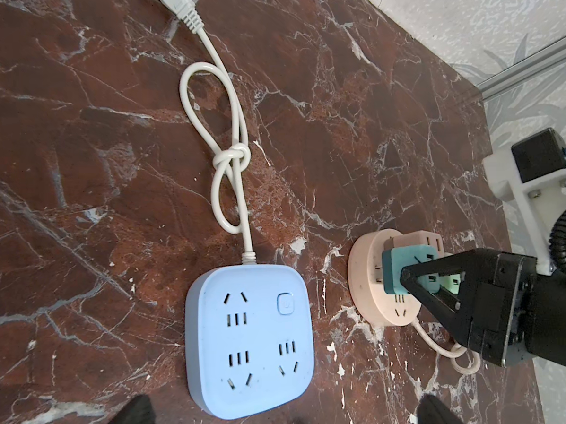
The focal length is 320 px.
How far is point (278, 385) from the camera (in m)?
0.238
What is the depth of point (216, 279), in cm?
22.5
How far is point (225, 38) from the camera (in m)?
0.309
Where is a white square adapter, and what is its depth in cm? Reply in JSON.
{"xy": [249, 340], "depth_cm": 23.1}
